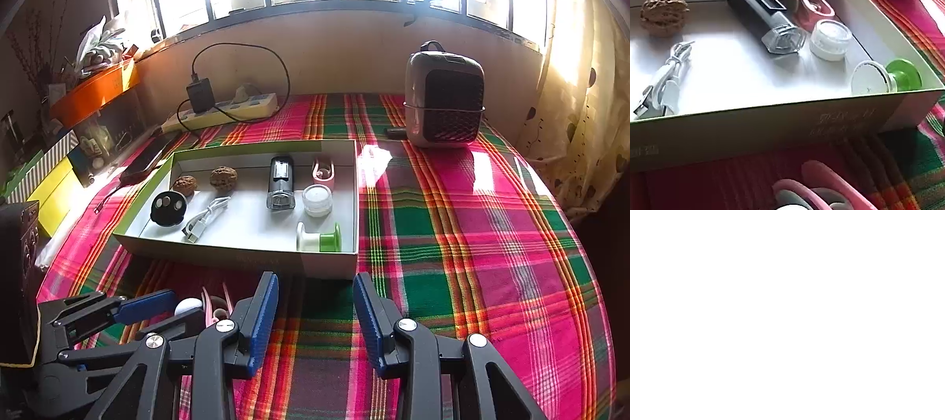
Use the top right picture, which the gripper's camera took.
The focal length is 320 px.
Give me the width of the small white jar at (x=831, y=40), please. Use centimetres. Around 2.7 centimetres, I'd say.
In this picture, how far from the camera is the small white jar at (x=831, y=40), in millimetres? It's 201 millimetres away.
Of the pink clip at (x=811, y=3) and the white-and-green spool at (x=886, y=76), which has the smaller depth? The white-and-green spool, I think.
